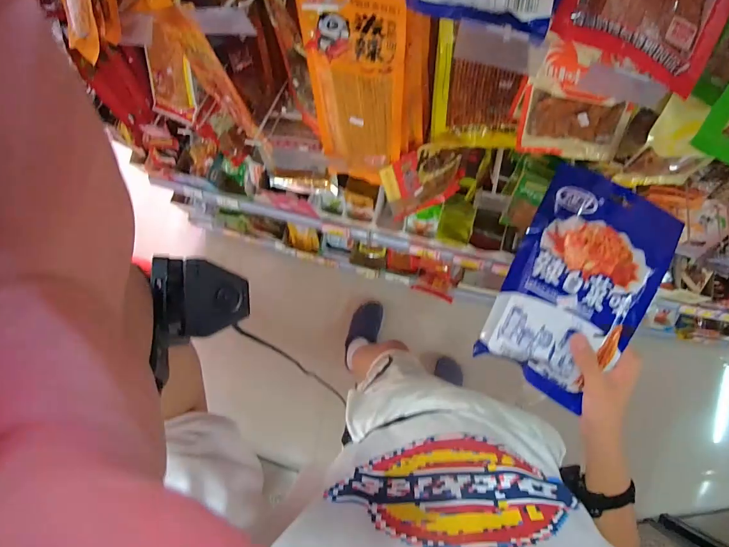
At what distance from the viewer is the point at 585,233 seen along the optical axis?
35.9cm

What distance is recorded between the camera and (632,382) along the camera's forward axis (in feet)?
1.15

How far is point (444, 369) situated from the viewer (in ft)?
4.59

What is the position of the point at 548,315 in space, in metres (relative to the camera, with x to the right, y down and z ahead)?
(0.188, 0.047, 0.373)

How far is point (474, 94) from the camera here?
0.57 m

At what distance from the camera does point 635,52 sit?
0.26 m

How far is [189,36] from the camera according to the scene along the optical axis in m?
0.50

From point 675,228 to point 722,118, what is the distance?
5.51 inches

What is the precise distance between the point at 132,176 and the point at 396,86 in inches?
60.93

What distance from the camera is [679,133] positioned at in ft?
1.15

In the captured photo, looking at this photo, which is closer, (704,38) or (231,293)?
(231,293)

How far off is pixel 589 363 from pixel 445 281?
95.8 centimetres

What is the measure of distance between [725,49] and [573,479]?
52.5 centimetres

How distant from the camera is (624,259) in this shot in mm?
343

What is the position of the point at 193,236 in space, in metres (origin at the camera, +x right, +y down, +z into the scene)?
(-0.787, -0.147, 1.664)

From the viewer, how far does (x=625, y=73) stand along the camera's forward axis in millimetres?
259

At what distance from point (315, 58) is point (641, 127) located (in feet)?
1.66

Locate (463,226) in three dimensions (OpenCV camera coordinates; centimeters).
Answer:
(25.4, -12.0, 97.9)

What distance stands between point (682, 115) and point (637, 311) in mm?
242
